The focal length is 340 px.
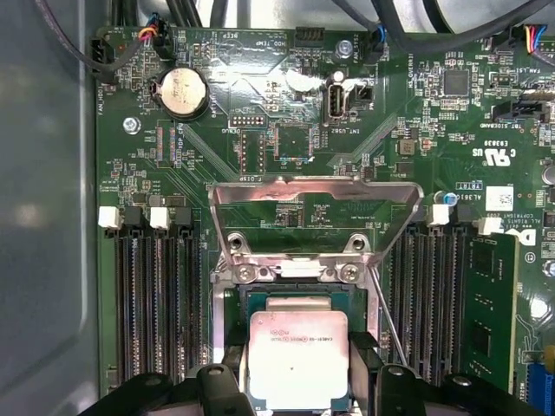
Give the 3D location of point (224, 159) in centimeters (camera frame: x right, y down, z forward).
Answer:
(-2.4, -2.4, 15.6)

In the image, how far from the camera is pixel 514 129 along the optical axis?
0.16 m

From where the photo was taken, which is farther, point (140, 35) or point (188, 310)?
point (188, 310)

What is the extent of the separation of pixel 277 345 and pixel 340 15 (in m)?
0.16

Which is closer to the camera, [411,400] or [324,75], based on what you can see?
[411,400]

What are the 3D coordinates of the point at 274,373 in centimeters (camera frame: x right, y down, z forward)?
(-0.1, 6.9, 14.5)

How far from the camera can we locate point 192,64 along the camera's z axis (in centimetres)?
15.4

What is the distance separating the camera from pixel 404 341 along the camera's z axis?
16.0cm

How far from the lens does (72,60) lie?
0.14m

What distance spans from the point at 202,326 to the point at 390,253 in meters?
0.09

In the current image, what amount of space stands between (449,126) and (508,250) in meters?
0.06

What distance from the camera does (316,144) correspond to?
0.514 ft

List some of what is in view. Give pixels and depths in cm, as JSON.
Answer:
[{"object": "cpu", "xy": [299, 357], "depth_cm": 14.6}, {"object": "socket", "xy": [295, 271], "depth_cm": 15.3}]

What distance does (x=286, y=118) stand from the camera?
0.511 feet

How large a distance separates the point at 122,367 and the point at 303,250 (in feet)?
0.33

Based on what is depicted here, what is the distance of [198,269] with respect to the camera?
0.16m

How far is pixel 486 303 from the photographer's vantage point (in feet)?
0.47

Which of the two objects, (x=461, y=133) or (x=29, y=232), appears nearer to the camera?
(x=29, y=232)
